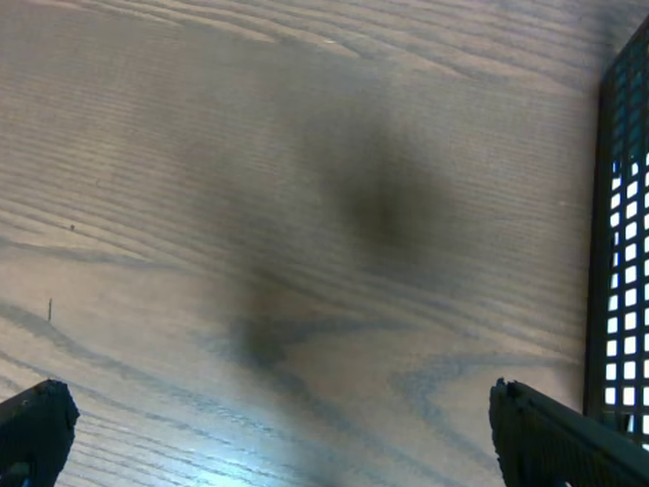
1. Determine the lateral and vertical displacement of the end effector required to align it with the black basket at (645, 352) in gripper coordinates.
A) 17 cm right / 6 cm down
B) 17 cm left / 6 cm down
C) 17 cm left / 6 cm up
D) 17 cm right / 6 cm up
A)
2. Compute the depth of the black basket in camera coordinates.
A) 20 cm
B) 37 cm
A)
